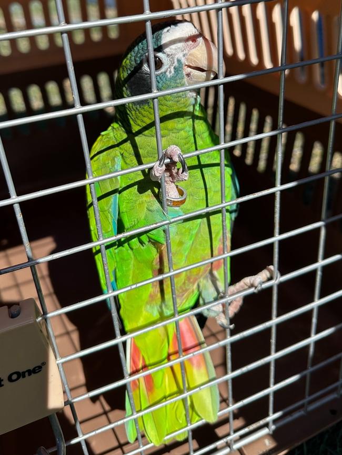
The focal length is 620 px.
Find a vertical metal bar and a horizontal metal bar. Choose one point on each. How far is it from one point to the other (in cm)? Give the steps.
Vertical metal bar: pixel (165, 208), depth ~ 37.3 cm
Horizontal metal bar: pixel (198, 311), depth ~ 40.1 cm
Difference across the image ~ 6.8 cm
Depth difference = 40.1 - 37.3 = 2.8 cm
Straight-line distance = sqrt(difference across the image**2 + depth difference**2) = sqrt(6.8**2 + 2.8**2) = 7.4 cm
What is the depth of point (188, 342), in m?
0.523
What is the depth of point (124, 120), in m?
0.521
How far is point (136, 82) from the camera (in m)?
0.507
